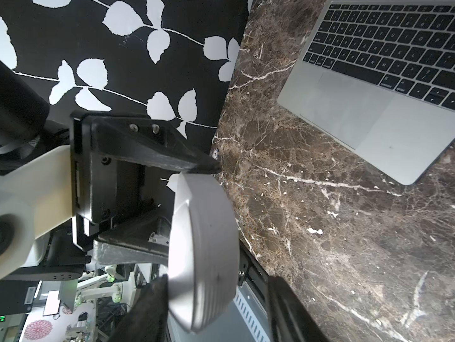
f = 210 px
how much distance between gripper fingers and the laptop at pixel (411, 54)
Measure in mm. Format: JSON
=> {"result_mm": 382}
